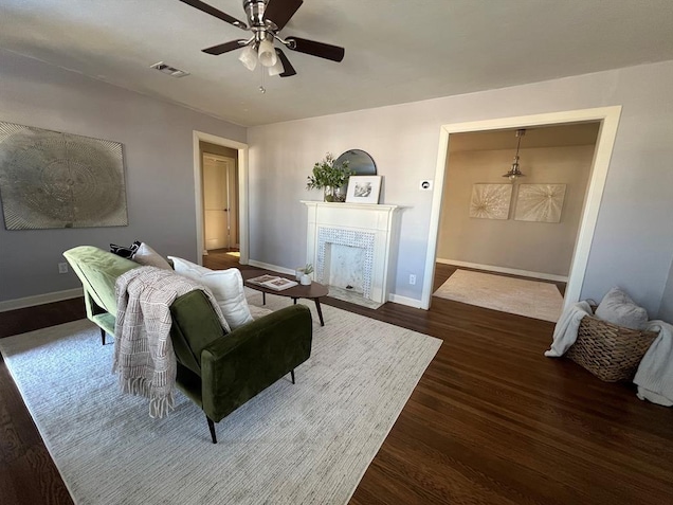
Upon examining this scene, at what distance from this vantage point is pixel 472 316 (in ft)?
10.6

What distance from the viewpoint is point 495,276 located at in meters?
5.13

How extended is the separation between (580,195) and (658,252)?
3.19 meters

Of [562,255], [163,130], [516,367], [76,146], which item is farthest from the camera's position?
[562,255]

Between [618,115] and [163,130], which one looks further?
[163,130]

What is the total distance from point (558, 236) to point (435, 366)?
465 cm

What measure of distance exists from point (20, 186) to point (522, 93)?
5.10 meters

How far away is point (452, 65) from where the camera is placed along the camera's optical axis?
2310 mm

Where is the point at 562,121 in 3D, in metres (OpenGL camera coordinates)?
(2.13, 1.23, -2.48)

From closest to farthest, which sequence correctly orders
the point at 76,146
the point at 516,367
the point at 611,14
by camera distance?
1. the point at 611,14
2. the point at 516,367
3. the point at 76,146

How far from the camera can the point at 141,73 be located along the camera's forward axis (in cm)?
278

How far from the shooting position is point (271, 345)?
1.49m

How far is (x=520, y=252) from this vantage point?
542 cm

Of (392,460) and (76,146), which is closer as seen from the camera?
(392,460)

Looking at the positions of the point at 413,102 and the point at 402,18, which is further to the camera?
the point at 413,102

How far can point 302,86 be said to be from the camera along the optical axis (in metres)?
2.87

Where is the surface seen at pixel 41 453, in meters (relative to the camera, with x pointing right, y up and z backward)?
(-1.45, -0.99, -1.31)

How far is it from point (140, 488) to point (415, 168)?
3.47 meters

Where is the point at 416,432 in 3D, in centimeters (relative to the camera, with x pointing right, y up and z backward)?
(46, -105, -154)

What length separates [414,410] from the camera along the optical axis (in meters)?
1.70

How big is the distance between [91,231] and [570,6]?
4.77m

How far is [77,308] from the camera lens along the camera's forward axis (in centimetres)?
287

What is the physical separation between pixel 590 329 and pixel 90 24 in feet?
14.9
